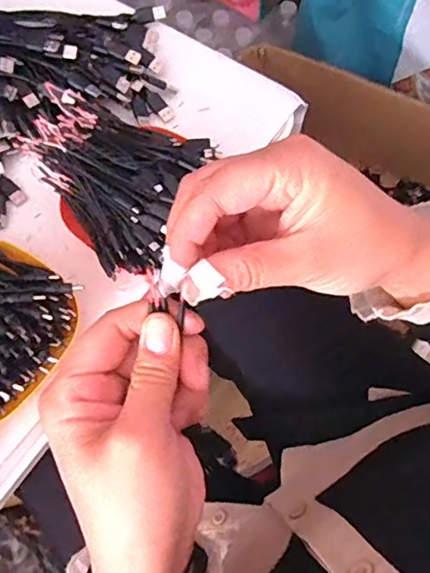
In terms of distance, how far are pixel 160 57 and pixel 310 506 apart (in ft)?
1.524

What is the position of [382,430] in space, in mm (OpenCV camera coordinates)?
(118, 101, 377)

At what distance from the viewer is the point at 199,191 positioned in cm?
23.0

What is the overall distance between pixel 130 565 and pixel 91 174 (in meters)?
0.310

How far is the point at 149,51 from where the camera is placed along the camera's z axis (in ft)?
1.842

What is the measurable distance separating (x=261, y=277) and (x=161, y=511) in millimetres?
106

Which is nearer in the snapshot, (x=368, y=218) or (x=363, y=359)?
(x=368, y=218)

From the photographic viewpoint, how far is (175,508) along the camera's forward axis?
0.232m

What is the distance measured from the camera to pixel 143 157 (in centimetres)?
44.7

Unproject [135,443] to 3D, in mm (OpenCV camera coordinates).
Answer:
(-32, 64, 223)

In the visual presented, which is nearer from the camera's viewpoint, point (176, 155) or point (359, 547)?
point (359, 547)

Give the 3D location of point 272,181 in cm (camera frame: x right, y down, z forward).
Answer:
(2.5, -4.5, 22.7)

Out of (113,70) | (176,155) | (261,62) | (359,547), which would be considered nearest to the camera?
(359,547)

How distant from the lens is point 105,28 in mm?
560

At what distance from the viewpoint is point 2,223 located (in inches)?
19.67

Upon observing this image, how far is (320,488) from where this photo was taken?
35.9cm

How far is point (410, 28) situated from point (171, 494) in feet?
2.265

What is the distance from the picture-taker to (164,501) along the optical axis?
0.741 feet

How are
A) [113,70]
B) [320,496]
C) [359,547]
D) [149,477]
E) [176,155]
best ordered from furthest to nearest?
[113,70] > [176,155] > [320,496] > [359,547] > [149,477]

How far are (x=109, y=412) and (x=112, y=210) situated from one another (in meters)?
0.237

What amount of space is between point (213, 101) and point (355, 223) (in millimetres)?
354

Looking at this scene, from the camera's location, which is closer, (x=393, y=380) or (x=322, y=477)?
(x=322, y=477)

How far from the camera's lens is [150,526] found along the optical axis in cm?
22.4
